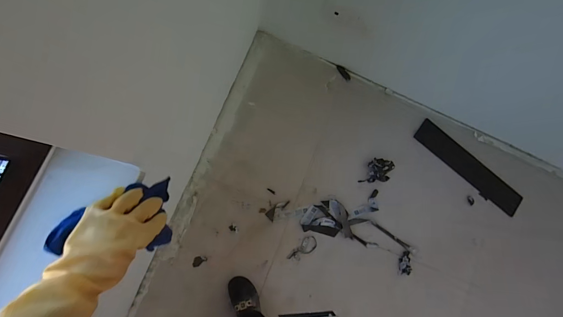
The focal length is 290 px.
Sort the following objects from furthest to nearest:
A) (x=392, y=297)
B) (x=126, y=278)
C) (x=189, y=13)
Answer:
(x=392, y=297), (x=126, y=278), (x=189, y=13)

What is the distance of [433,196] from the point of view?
117.9cm

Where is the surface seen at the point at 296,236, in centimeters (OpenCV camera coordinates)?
(5.6, 28.2, 105.2)

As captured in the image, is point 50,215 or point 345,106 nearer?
point 50,215

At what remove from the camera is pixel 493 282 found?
1.10 metres

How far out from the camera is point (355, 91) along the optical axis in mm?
1151

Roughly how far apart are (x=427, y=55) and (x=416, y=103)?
185mm

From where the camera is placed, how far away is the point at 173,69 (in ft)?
2.80

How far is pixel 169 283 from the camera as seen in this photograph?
98.4 centimetres

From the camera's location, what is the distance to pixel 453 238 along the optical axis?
3.773ft

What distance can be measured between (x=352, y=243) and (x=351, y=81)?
62.7cm

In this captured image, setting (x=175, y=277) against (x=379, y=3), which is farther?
(x=379, y=3)

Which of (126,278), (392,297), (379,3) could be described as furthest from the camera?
(379,3)

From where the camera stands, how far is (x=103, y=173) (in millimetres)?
514

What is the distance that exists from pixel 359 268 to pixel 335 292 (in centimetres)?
12.3

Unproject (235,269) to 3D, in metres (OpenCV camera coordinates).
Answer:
(-0.161, 0.389, 1.017)

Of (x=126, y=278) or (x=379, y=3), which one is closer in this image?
(x=126, y=278)

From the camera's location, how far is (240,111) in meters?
1.07

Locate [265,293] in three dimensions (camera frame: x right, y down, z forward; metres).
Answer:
(-0.056, 0.472, 1.012)

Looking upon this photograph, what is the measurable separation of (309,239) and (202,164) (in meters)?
0.47

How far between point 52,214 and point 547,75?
1.27m

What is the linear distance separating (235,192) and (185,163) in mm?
205

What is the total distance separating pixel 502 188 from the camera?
47.93 inches
